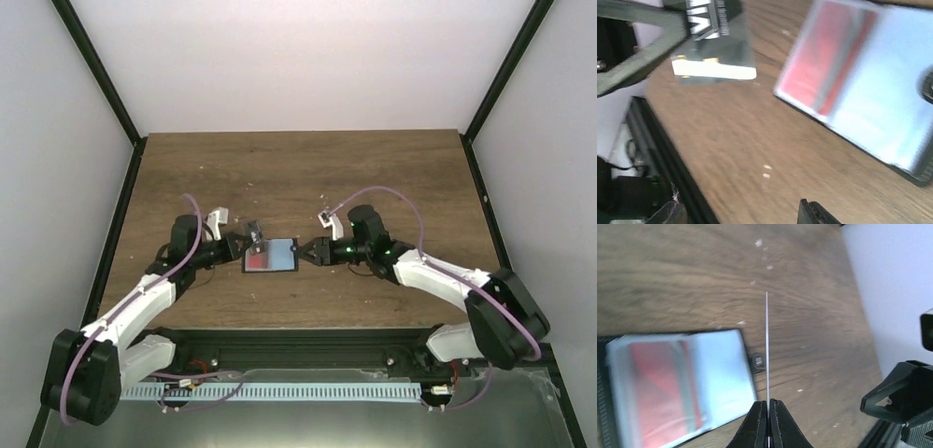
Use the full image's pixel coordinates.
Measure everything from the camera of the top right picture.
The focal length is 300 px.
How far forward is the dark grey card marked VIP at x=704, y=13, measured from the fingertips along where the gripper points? Approximately 4.4 inches.
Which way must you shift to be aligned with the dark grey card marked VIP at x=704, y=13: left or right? Easy: left.
